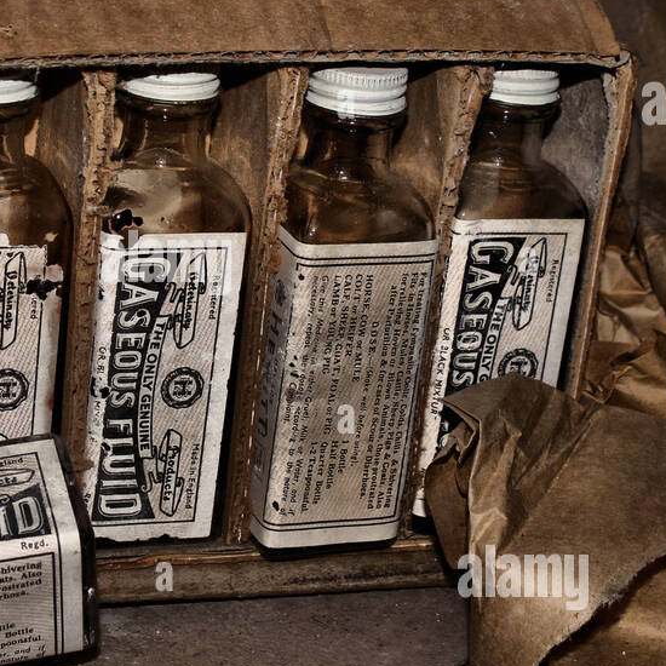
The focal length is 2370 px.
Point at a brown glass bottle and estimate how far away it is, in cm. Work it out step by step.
Pixel: (344, 322)
Edge pixels: (321, 544), (368, 67)
Apparent size = sqrt((368 - 321)^2 + (544 - 67)^2) = 479 px
Actual size ≈ 14.8 cm
Depth = focal length * actual size / apparent size = 2370 * 14.8 / 479 = 73.2 cm
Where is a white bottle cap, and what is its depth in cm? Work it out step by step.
Pixel: (360, 91)
Edge pixels: (308, 90), (406, 92)
Apparent size = sqrt((406 - 308)^2 + (92 - 90)^2) = 98 px
Actual size ≈ 2.9 cm
Depth = focal length * actual size / apparent size = 2370 * 2.9 / 98 = 70.1 cm
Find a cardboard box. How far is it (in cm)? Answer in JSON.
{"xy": [174, 17], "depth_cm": 69.0}
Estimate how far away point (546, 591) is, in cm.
67.8
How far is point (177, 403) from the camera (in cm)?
73.5
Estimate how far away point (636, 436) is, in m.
0.72
